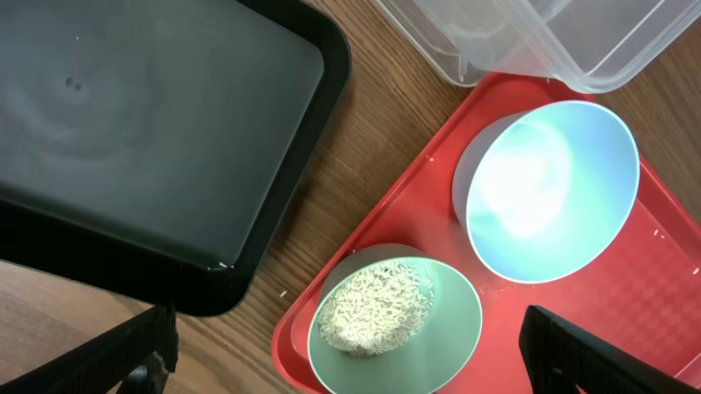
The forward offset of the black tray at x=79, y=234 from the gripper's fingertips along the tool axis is 0.117 m.
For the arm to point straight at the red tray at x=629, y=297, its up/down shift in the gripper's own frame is 0.151 m down.
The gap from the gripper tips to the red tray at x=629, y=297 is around 0.346 m.
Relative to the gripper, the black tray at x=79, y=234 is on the left.
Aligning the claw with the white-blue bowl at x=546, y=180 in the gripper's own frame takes 0.147 m right and 0.033 m down.
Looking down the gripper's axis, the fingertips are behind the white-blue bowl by 0.175 m.
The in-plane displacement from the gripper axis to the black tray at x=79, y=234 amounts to 0.170 m left and 0.046 m down.
